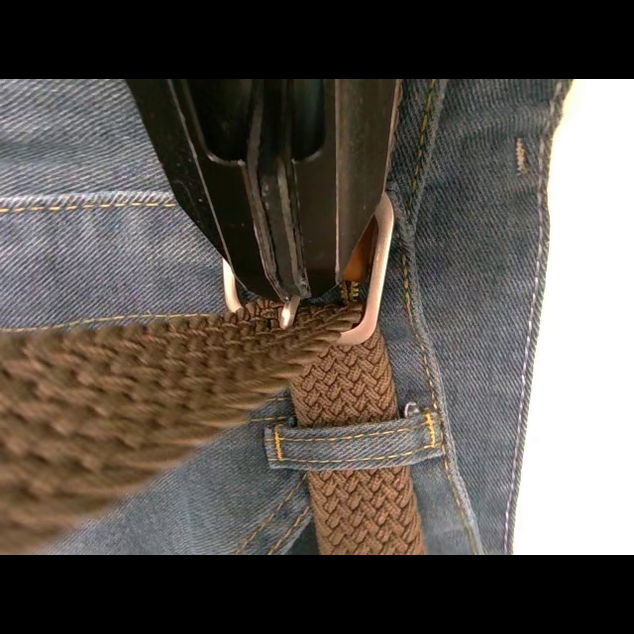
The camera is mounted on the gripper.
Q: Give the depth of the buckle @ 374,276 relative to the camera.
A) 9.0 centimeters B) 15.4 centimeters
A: A) 9.0 centimeters
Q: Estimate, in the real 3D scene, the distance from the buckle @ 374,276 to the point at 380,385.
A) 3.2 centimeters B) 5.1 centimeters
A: A) 3.2 centimeters
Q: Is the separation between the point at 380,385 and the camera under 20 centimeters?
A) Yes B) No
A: A) Yes
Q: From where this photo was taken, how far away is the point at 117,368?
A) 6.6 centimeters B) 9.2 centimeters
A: A) 6.6 centimeters
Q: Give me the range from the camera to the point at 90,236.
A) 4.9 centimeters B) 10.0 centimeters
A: B) 10.0 centimeters
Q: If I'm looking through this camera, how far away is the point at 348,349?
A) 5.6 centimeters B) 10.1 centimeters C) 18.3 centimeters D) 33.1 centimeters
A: B) 10.1 centimeters
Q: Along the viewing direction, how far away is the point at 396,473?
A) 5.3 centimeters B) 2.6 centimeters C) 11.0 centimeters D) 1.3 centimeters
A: C) 11.0 centimeters
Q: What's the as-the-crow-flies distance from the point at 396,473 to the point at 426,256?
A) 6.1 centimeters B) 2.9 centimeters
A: A) 6.1 centimeters
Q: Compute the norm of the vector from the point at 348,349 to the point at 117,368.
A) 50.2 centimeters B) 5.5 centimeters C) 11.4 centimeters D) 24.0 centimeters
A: B) 5.5 centimeters
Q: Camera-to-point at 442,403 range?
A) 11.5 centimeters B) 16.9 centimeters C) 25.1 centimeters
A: A) 11.5 centimeters
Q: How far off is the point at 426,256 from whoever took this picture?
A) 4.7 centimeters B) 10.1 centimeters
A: B) 10.1 centimeters
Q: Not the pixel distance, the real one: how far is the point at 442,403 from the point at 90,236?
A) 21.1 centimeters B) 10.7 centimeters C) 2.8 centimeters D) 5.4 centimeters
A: B) 10.7 centimeters
